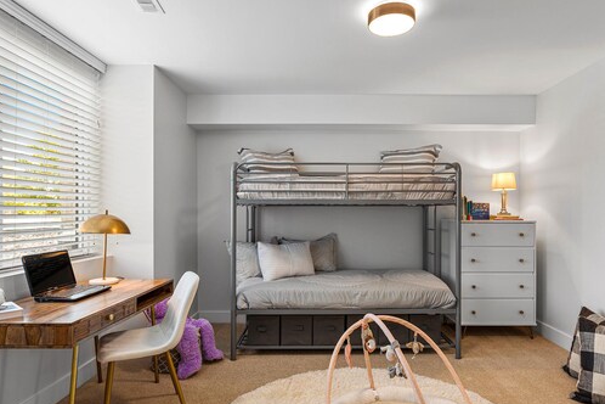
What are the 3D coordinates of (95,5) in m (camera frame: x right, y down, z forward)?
(-1.20, -1.14, 2.44)

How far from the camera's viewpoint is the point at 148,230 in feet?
10.7

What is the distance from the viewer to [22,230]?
246 centimetres

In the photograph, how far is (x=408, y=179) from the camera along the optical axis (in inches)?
137

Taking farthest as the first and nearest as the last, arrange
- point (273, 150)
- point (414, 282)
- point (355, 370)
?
point (273, 150) → point (414, 282) → point (355, 370)

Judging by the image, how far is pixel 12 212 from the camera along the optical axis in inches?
94.4

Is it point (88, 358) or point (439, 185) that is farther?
point (439, 185)

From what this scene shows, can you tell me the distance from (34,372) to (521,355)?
11.7ft

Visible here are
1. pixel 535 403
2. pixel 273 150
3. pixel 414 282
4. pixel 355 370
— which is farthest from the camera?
pixel 273 150

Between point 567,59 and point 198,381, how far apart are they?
3.73 metres

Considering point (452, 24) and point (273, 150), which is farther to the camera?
point (273, 150)

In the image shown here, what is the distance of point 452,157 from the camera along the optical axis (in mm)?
4349

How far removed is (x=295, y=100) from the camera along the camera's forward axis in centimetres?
404

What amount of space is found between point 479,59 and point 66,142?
316 centimetres

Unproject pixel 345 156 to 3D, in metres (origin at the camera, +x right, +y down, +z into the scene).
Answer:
(0.49, -0.50, 4.41)

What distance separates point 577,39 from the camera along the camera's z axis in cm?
271

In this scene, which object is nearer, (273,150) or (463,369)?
(463,369)

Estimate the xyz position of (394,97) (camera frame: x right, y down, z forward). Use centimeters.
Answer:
(93, -105, 402)

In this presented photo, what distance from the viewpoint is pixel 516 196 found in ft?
14.1

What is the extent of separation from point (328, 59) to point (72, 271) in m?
2.36

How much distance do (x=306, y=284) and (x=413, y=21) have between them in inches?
85.4

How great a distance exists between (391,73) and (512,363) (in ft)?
8.53

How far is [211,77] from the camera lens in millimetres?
3606
